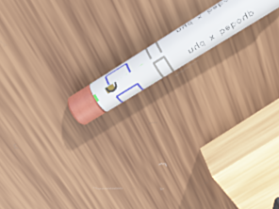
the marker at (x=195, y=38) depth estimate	15.7 cm
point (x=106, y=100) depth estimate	16.4 cm
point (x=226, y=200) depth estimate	21.4 cm
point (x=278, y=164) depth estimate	17.7 cm
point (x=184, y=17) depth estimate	16.6 cm
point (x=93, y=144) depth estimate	18.9 cm
